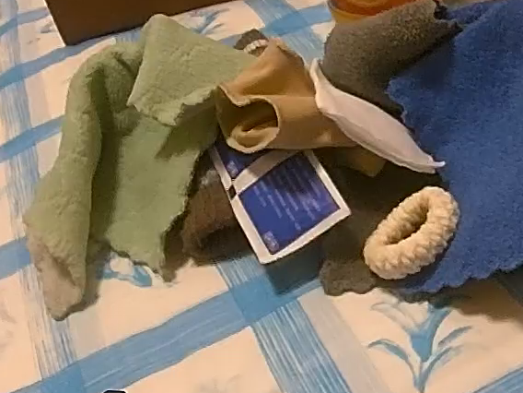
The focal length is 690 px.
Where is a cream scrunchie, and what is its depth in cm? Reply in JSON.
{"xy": [414, 233], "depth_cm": 33.5}
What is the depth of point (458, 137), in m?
0.345
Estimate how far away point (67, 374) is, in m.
0.321
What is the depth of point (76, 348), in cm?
33.1
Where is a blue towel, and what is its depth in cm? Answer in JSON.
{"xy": [491, 101], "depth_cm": 33.0}
